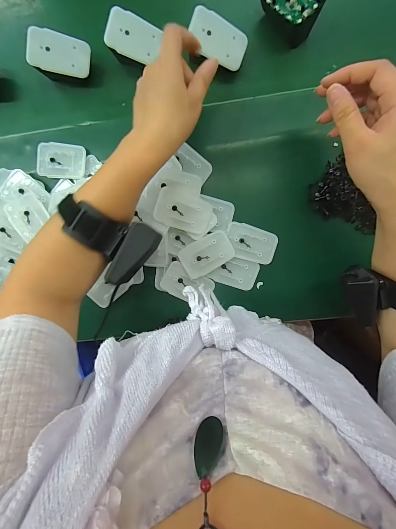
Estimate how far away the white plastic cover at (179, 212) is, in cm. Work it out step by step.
Endpoints: (155, 205), (213, 224)
Real size ≈ 7.8 cm
Apparent size = √((213 - 155)² + (224 - 205)²) = 61 px
Focal length ≈ 260 px
Distance from the camera = focal length × real size / apparent size = 260 × 7.8 / 61 = 33.2 cm
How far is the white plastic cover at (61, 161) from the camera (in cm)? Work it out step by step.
Endpoints: (36, 161), (85, 161)
Real size ≈ 6.7 cm
Apparent size = 85 - 36 = 49 px
Distance from the camera = focal length × real size / apparent size = 260 × 6.7 / 49 = 35.6 cm
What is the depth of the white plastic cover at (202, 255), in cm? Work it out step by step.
Endpoints: (183, 267), (230, 241)
Real size ≈ 7.2 cm
Apparent size = √((230 - 183)² + (267 - 241)²) = 54 px
Distance from the camera = focal length × real size / apparent size = 260 × 7.2 / 54 = 34.7 cm
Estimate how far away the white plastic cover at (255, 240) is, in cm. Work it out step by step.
Endpoints: (226, 233), (275, 249)
Real size ≈ 7.0 cm
Apparent size = √((275 - 226)² + (249 - 233)²) = 52 px
Distance from the camera = focal length × real size / apparent size = 260 × 7.0 / 52 = 35.0 cm
